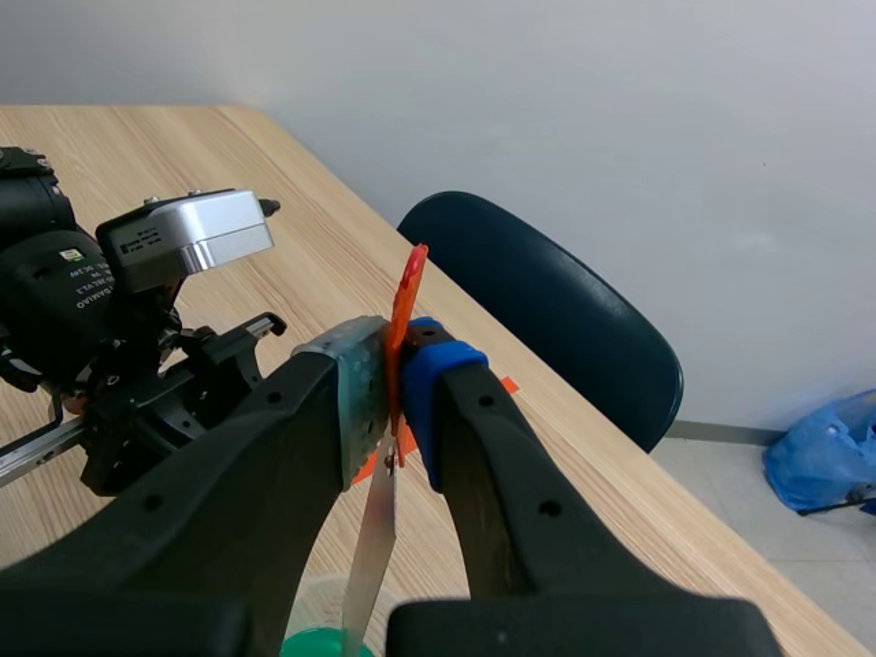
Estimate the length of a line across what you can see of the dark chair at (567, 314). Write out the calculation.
Physical size ≈ 41.3 cm
Edges: (433, 196), (677, 412)
Size in pixels = √((677 − 433)² + (412 − 196)²) = 326 px
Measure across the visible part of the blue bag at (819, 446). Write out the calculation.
Physical size ≈ 33.2 cm
Edges: (819, 408), (819, 512)
Size in pixels = 512 − 408 = 104 px
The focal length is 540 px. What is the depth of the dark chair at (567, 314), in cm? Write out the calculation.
Distance from the camera = focal length × physical size / size in pixels = 540 × 41.3 / 326 = 68.4 cm
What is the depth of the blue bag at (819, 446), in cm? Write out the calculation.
Distance from the camera = focal length × physical size / size in pixels = 540 × 33.2 / 104 = 172.4 cm
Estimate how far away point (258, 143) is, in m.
0.795
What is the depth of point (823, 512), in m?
1.717
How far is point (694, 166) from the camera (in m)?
1.069
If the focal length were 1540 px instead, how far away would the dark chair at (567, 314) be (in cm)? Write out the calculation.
Distance from the camera = focal length × physical size / size in pixels = 1540 × 41.3 / 326 = 195.1 cm
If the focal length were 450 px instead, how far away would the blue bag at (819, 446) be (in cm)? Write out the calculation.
Distance from the camera = focal length × physical size / size in pixels = 450 × 33.2 / 104 = 143.7 cm
